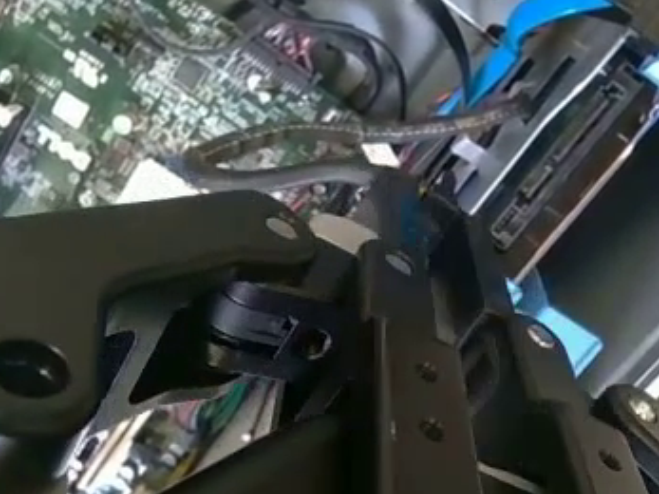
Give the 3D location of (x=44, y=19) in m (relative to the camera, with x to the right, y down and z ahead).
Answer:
(-0.123, -0.098, 0.339)

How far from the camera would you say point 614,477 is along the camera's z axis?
0.087m

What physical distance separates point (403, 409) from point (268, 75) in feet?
0.881

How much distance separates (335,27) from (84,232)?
242 mm

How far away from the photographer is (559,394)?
0.108 m

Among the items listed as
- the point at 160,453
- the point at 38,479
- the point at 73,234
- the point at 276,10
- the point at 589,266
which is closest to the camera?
the point at 38,479

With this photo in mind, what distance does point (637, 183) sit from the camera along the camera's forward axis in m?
0.292

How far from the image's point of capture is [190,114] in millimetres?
345

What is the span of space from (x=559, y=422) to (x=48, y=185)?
31.8 cm

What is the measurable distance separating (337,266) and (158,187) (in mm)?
248

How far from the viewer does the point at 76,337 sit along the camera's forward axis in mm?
77

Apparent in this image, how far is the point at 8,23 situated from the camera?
34.1 cm

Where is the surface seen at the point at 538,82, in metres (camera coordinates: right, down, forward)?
(0.063, -0.049, 0.222)

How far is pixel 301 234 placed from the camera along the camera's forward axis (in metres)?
0.114

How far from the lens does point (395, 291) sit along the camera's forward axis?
0.111m

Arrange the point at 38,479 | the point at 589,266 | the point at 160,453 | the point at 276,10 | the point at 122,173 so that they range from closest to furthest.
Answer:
the point at 38,479, the point at 589,266, the point at 276,10, the point at 122,173, the point at 160,453

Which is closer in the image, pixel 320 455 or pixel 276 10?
pixel 320 455

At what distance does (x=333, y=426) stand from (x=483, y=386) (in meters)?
0.039

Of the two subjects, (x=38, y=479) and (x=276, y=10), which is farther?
(x=276, y=10)

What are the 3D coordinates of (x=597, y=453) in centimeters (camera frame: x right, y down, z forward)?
(3.3, 2.6, 9.1)

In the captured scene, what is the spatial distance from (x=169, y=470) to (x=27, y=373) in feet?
1.163

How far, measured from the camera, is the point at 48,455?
0.229 feet
